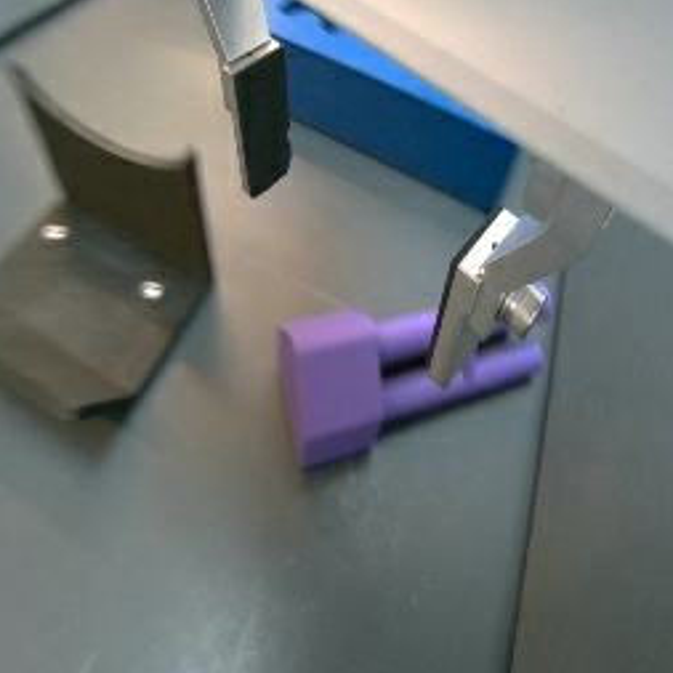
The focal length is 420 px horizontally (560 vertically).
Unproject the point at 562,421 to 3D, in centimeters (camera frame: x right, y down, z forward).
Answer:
(12.2, 3.5, 22.6)

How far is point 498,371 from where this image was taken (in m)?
0.238

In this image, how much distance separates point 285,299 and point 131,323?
9.2cm

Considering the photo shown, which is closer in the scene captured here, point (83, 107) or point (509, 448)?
point (509, 448)

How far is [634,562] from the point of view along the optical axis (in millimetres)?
169

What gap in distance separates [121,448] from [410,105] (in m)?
0.253

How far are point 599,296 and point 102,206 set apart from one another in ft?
1.035

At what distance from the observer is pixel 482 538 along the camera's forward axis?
20.9 centimetres

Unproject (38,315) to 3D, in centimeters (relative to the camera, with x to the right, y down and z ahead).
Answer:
(-17.2, -0.9, 23.3)

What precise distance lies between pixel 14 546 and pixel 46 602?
0.027m

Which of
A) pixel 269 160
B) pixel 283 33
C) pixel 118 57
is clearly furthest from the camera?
pixel 118 57

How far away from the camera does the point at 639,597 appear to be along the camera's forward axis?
162 millimetres

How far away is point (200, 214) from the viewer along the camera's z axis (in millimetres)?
229

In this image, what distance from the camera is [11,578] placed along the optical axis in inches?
7.06

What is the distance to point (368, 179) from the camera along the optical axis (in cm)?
32.6

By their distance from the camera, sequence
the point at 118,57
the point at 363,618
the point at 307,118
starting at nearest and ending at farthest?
the point at 363,618 < the point at 307,118 < the point at 118,57

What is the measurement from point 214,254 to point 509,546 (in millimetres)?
218

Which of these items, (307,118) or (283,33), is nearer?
(283,33)

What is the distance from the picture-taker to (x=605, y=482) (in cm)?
19.4

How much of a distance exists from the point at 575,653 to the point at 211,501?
164 mm

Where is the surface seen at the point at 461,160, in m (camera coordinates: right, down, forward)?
(0.092, -0.097, 0.306)

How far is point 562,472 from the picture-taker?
8.29 inches

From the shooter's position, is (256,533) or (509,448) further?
(509,448)
